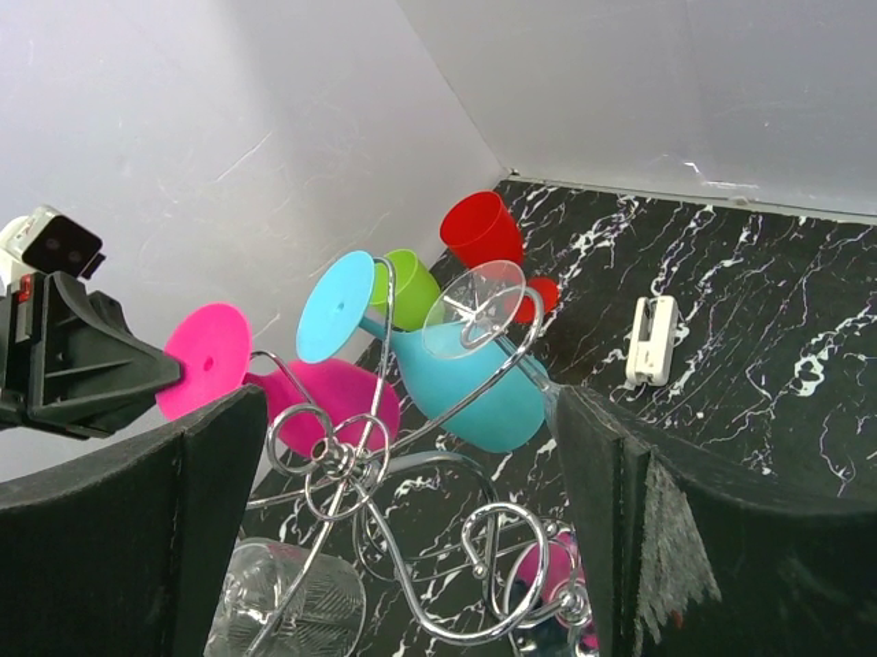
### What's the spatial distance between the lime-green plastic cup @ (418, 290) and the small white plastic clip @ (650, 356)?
10.3 inches

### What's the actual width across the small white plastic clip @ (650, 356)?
1.6 inches

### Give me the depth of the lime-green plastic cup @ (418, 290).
24.8 inches

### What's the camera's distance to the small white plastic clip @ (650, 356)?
21.6 inches

